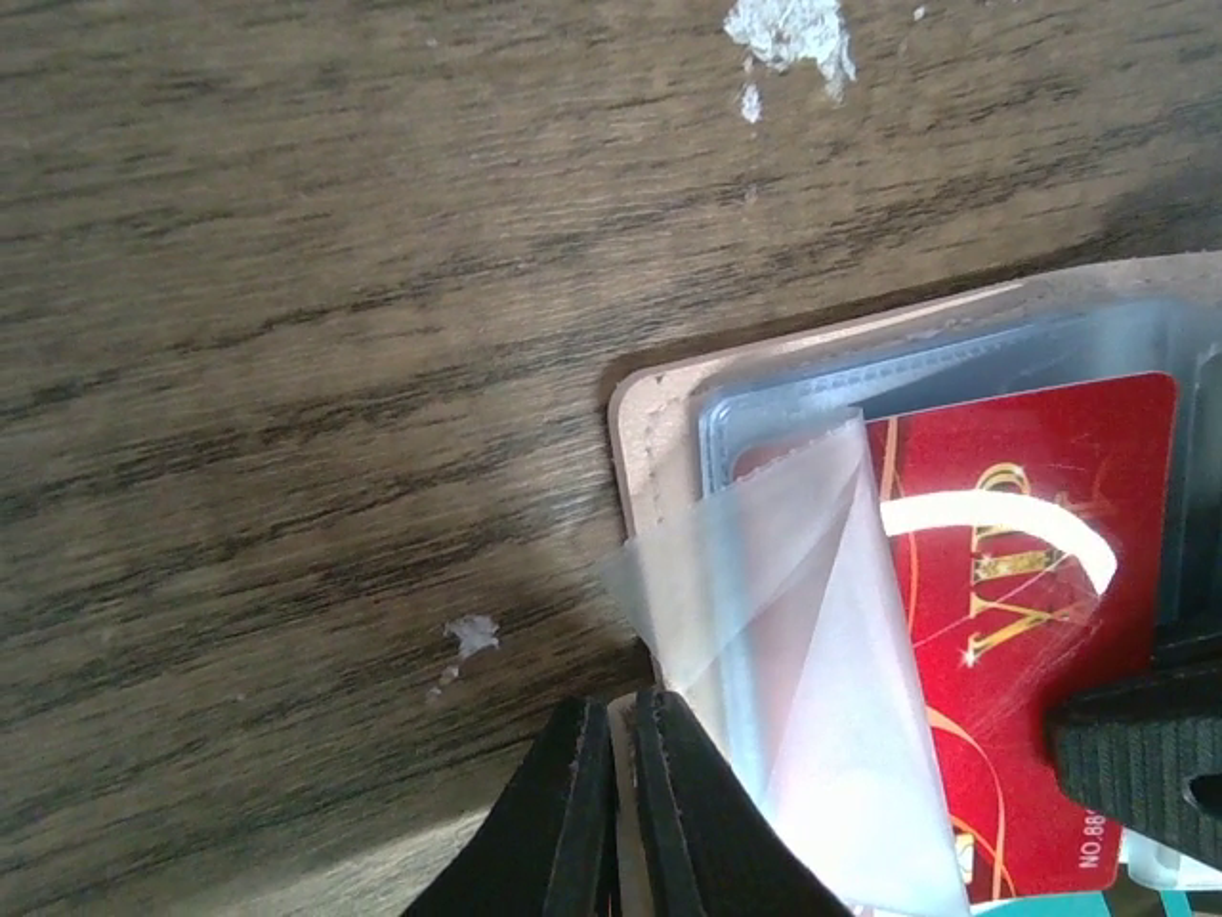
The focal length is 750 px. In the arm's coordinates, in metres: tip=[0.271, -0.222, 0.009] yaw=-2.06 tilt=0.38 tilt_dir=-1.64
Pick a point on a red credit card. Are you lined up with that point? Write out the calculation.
Red credit card: pixel (1012, 629)
Going straight down, the gripper lands at: (623, 737)
Error right in the picture ≈ 0.058 m
Error up in the picture ≈ 0.007 m
Picture right, in the arm's axes = (cos(yaw), sin(yaw)) = (cos(-2.06), sin(-2.06)) = (-0.470, -0.883)
Picture up, in the arm's axes = (-sin(yaw), cos(yaw)) = (0.883, -0.470)
Move = error right × picture right + error up × picture up = 0.058 × (-0.470, -0.883) + 0.007 × (0.883, -0.470) = (-0.021, -0.055) m
New position = tip + move = (0.271, -0.222) + (-0.021, -0.055) = (0.250, -0.277) m
Length of the move = √((-0.021)² + (-0.055)²) = 0.059 m
Lined up (within 0.02 m)? 0.059 ≥ 0.02, so no
